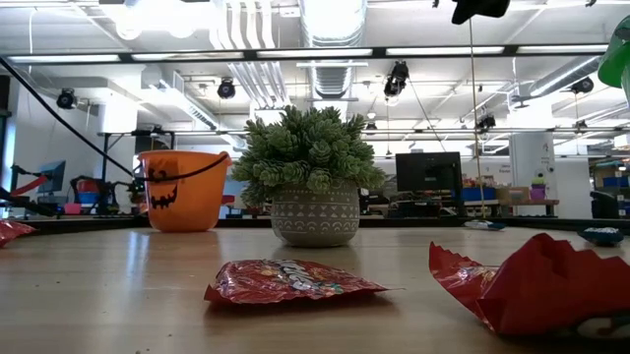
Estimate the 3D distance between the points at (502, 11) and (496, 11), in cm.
1.4
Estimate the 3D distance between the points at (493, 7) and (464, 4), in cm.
9.7
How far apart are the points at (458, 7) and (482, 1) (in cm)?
2.6
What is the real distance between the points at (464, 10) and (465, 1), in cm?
1.3
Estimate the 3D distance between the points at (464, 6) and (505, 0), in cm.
7.8
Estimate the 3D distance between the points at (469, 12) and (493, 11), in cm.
9.6
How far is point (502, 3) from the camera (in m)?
0.40
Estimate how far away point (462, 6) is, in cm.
36.2
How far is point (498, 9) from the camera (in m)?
0.42
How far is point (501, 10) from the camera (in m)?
0.41
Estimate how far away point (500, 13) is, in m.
0.41
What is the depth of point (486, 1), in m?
0.36
